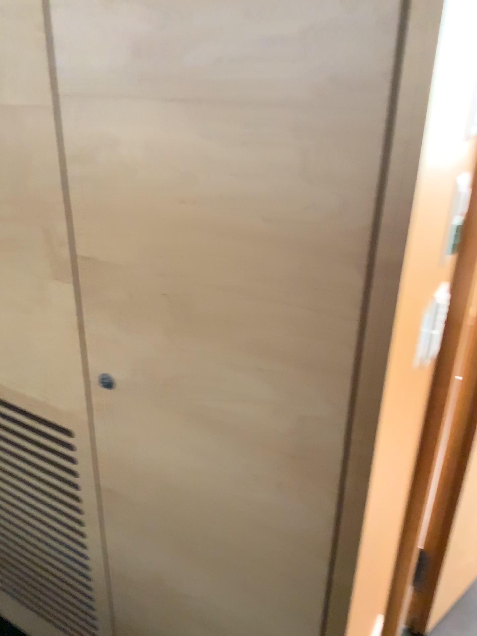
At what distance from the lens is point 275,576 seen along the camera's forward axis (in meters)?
0.96

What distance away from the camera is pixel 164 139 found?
0.76 m

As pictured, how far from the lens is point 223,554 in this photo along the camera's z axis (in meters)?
1.01

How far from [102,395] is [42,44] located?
0.62 meters

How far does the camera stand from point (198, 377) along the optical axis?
0.89 metres

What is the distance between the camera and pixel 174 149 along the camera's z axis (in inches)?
29.8

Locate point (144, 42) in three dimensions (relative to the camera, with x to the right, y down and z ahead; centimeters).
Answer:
(-13, -37, 72)

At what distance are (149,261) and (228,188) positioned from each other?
0.64 ft

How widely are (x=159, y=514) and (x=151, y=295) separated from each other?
48cm

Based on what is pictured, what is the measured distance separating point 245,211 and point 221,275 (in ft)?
0.36

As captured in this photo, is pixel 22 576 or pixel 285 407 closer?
pixel 285 407

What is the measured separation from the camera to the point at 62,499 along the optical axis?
1.26m

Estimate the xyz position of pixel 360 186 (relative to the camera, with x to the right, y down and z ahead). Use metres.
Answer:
(0.15, -0.15, 0.64)

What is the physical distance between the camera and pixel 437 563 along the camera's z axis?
5.09 feet

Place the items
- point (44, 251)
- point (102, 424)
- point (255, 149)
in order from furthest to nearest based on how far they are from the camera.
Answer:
1. point (102, 424)
2. point (44, 251)
3. point (255, 149)

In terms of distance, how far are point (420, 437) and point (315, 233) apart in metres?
0.77

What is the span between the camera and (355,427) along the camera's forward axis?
0.76 meters

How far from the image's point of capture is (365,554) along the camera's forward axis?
105 cm

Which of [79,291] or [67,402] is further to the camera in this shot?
[67,402]

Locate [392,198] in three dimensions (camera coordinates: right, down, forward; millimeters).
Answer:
(184, -133, 626)

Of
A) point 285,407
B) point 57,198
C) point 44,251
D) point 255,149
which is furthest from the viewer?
point 44,251

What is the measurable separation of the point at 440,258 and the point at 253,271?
0.38 metres

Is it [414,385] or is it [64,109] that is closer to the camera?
[64,109]
